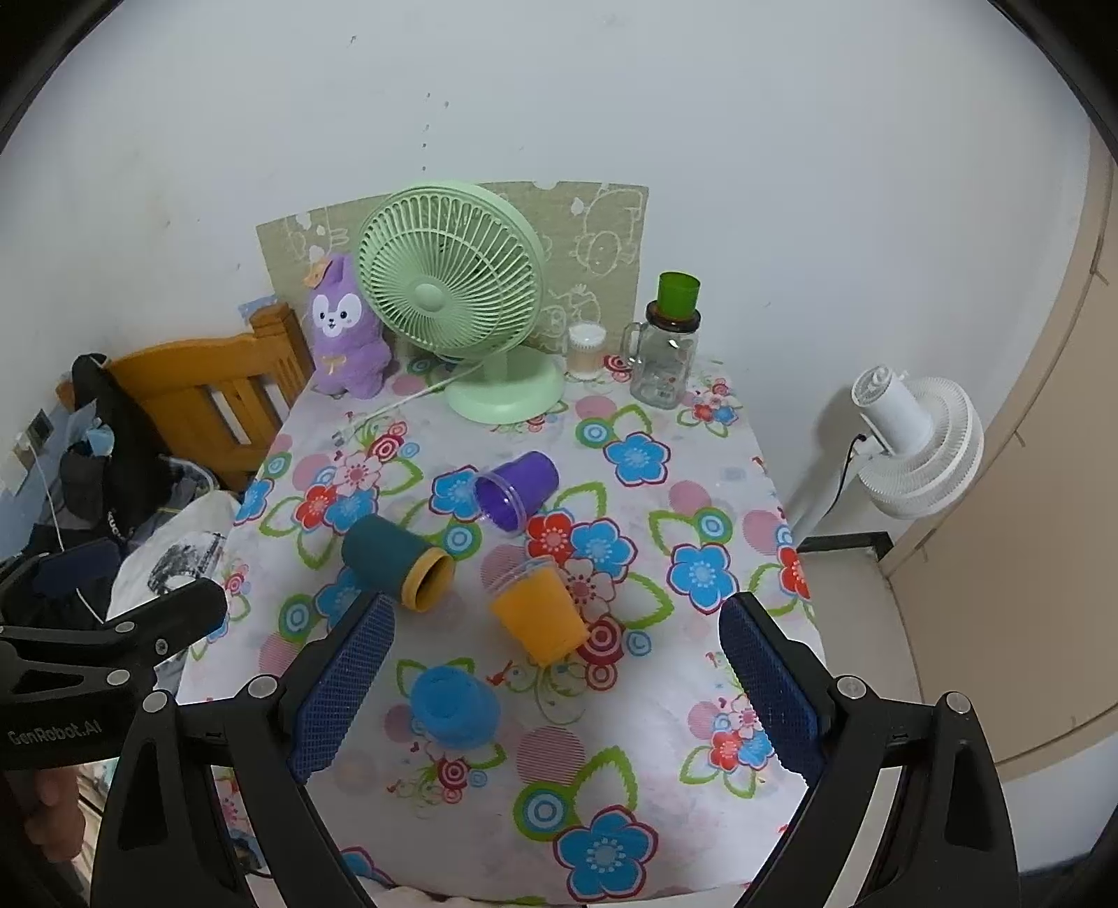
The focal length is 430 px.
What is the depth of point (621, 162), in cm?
45.4
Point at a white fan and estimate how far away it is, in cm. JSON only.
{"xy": [922, 458], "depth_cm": 54.5}
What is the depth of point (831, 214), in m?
0.470
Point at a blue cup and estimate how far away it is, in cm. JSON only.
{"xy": [455, 707], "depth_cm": 27.1}
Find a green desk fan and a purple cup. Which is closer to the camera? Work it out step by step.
Green desk fan: at (448, 260), depth ≈ 35.4 cm
Purple cup: at (514, 489), depth ≈ 41.5 cm
Comparison: 35.4 < 41.5
Closer: green desk fan
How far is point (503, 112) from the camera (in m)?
0.399
